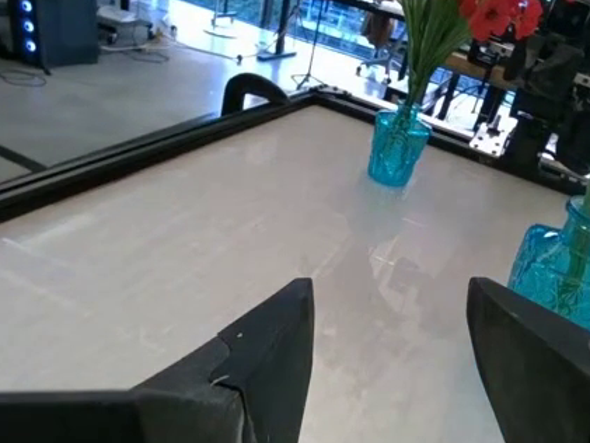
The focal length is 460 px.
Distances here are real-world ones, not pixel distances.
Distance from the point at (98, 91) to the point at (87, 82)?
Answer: Roughly 18.4 cm in a straight line.
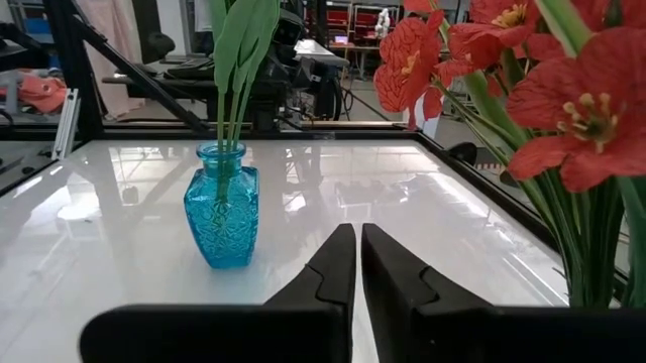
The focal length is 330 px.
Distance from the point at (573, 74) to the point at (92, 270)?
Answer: Roughly 39.4 cm in a straight line.
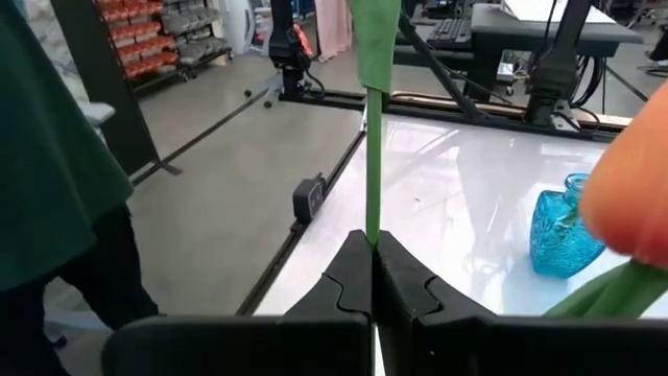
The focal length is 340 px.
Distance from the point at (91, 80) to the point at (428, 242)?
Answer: Roughly 214.8 cm in a straight line.
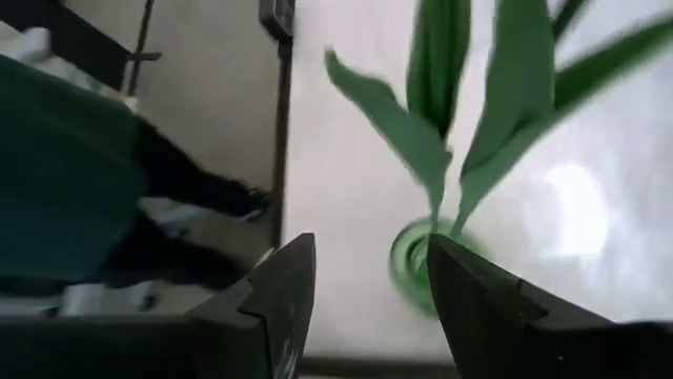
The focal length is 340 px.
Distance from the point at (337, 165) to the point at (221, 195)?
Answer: Roughly 79.3 cm in a straight line.
